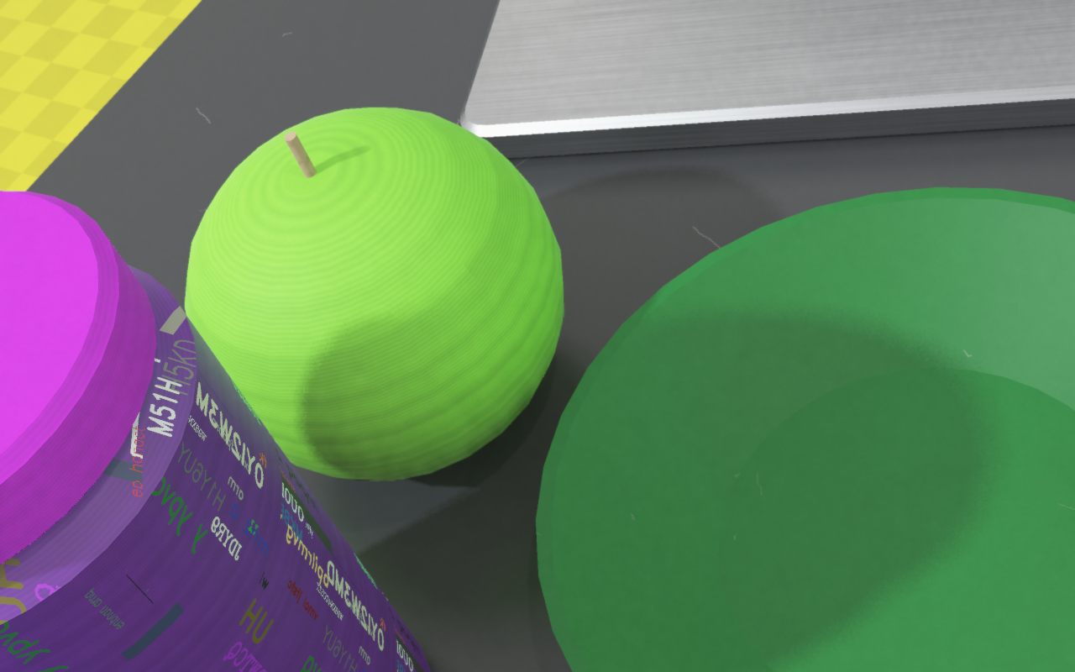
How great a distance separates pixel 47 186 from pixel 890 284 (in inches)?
10.04

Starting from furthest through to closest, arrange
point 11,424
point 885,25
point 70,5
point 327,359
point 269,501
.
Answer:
1. point 70,5
2. point 885,25
3. point 327,359
4. point 269,501
5. point 11,424

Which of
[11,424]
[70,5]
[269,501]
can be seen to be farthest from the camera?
[70,5]

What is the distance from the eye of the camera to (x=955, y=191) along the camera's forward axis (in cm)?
31.7

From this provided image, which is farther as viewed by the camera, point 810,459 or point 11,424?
point 810,459

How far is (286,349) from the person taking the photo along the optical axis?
11.50 inches

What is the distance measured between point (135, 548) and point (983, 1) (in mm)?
254

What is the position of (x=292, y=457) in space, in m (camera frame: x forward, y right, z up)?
(0.314, -0.050, -0.025)

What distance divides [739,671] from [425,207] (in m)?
0.10

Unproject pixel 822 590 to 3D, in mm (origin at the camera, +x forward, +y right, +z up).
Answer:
(291, 54, -48)

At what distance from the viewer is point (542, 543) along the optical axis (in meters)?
0.29

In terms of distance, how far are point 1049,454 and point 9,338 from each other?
194 millimetres

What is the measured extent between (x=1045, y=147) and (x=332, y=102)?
196mm

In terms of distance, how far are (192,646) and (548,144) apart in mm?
199

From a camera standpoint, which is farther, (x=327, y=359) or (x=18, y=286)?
(x=327, y=359)

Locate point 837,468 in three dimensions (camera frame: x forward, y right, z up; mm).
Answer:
(307, 60, -27)

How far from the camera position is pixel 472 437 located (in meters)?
0.31

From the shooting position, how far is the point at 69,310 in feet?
0.67

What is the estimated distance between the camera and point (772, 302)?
32.3 centimetres

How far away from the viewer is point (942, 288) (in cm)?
31.7

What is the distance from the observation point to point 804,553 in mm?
297

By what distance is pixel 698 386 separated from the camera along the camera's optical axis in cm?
31.8

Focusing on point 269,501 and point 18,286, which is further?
point 269,501
